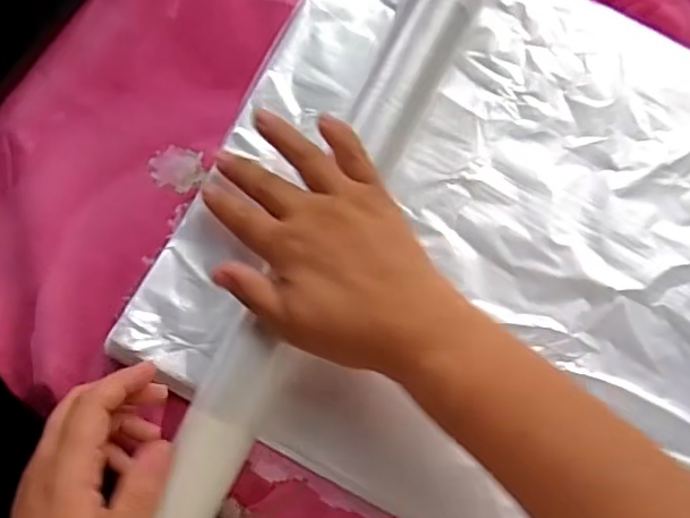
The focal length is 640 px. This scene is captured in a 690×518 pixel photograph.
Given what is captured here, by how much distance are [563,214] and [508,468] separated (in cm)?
16.9

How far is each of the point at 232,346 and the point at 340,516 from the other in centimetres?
11.4

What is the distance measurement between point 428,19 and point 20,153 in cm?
24.5

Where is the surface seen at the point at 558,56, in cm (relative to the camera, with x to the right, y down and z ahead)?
(11.9, -11.2, 39.5)

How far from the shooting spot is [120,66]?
392 millimetres

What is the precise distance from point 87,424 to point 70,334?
0.100m

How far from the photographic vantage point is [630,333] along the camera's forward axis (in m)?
0.364

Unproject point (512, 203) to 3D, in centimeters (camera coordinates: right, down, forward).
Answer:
(9.2, -2.8, 37.7)

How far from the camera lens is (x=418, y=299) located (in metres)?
0.289

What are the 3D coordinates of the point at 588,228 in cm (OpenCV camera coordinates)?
(13.4, -1.4, 37.5)

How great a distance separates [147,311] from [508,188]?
21.4cm

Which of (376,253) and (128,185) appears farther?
(128,185)

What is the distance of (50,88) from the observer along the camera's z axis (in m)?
0.384

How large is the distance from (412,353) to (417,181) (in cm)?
12.8

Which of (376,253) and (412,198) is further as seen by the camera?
(412,198)

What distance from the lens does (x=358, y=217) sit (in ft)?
1.019

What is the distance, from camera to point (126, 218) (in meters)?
0.373

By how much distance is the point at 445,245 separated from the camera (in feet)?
1.210

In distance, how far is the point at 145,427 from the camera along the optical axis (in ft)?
1.045

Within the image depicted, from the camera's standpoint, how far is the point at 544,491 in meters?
0.250
